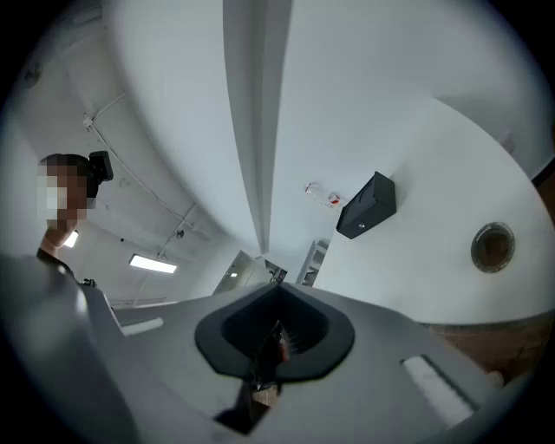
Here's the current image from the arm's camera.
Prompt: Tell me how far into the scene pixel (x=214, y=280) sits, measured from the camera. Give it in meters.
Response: 2.808

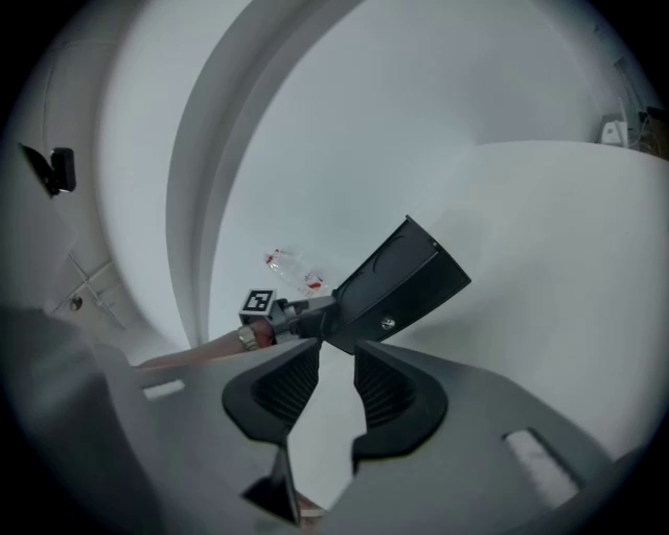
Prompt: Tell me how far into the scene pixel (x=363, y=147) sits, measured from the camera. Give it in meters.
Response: 0.376

